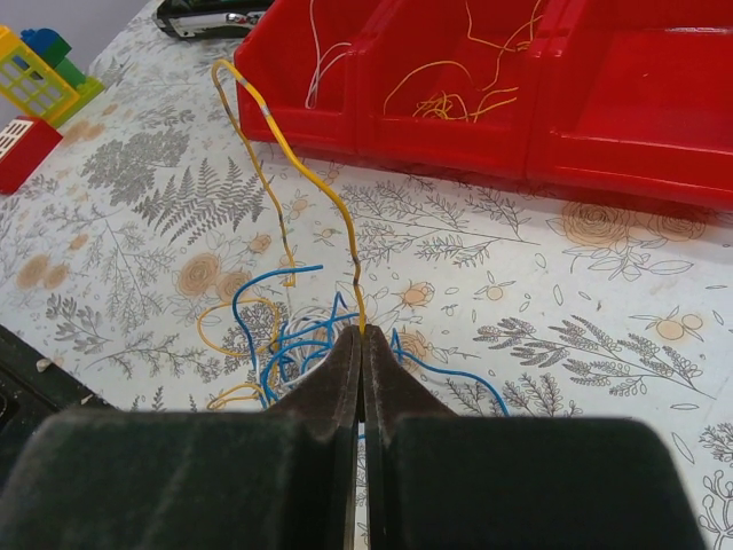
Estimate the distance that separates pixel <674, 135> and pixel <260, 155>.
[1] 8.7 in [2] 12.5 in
2

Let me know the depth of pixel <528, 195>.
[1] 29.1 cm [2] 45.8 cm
1

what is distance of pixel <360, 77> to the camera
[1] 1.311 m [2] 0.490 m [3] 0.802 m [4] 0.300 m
4

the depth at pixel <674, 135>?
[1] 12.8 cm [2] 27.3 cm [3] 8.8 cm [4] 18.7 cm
2

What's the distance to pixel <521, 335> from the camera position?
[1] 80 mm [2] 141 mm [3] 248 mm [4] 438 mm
3

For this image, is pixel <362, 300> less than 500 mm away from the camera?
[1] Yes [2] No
1

